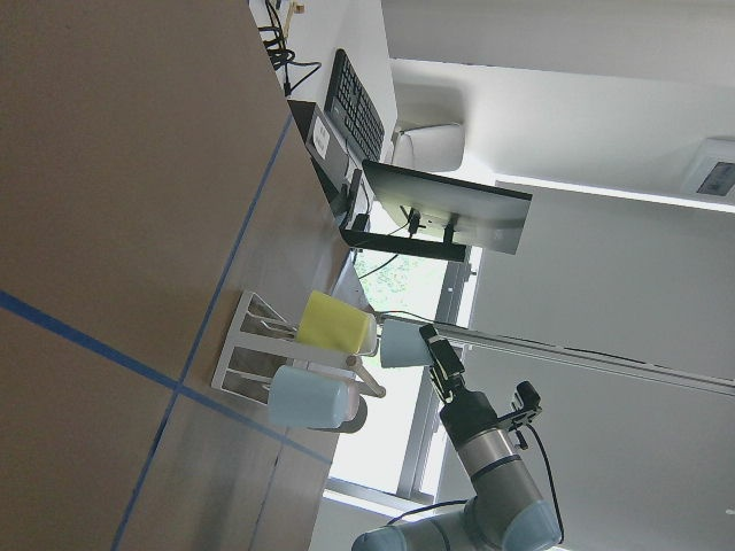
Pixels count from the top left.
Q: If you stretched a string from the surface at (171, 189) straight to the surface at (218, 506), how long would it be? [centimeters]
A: ~46.4 cm.
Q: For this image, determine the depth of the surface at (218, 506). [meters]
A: ~0.747 m.
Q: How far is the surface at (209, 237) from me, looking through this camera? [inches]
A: ~23.7 in.
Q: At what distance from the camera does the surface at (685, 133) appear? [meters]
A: ~2.240 m.
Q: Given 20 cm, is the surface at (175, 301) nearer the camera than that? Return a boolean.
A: False
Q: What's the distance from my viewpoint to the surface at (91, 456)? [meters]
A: ~0.479 m.
